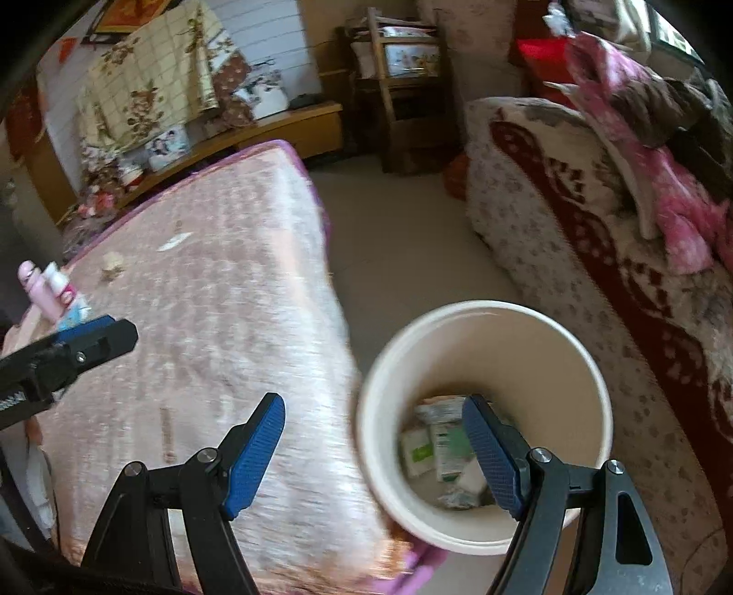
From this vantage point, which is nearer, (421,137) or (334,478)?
(334,478)

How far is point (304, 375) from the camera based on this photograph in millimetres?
194

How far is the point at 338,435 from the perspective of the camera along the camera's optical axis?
179 millimetres

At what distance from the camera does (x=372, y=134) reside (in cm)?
133.1

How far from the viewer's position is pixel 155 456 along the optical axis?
16.1cm

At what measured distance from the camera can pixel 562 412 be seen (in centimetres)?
28.2

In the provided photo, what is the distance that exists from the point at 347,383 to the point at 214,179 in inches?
22.10

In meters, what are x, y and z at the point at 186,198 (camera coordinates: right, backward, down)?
(-0.394, -0.475, -0.275)

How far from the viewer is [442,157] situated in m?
1.205

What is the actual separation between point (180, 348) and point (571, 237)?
2.004 ft

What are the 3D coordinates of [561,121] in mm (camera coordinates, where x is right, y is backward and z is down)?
(402, -366, -426)

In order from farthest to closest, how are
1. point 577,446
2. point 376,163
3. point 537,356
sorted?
1. point 376,163
2. point 537,356
3. point 577,446

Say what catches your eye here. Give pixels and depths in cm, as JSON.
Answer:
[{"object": "bed", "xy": [220, 284], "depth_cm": 26.7}, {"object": "white bin", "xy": [486, 321], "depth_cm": 31.1}]

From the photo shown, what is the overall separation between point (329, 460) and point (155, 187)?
1.702m

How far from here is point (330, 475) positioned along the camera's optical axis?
152 millimetres

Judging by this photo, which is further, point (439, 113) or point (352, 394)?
point (439, 113)

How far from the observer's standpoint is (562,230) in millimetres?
429
